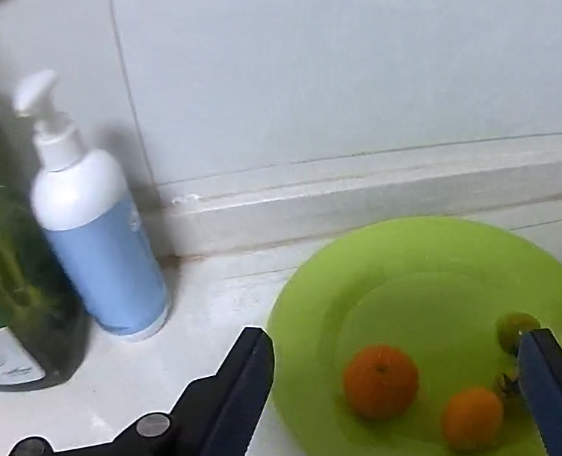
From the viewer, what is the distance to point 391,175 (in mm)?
346

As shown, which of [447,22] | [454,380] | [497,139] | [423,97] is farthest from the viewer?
[497,139]

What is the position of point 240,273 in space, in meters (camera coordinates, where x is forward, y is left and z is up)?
(0.351, 0.032, -0.035)

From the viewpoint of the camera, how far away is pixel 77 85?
28.1cm

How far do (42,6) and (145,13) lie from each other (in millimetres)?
73

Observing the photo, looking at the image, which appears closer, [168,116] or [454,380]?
[454,380]

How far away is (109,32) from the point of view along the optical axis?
261mm

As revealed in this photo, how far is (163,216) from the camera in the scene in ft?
1.133

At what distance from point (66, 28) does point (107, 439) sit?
0.256m

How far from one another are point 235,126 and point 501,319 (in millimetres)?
220

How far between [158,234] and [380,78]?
20.4 centimetres

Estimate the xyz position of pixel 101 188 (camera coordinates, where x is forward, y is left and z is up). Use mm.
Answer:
(241, 101, 21)

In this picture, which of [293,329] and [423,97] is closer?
[293,329]

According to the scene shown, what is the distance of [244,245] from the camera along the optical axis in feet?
1.204

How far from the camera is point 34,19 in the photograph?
0.246m

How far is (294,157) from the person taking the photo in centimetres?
33.9

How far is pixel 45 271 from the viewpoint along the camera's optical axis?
0.880 ft

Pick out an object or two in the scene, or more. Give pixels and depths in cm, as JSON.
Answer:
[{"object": "lime-green plate", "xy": [402, 257], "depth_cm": 32.3}, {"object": "white pump bottle", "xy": [96, 227], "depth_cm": 24.3}]
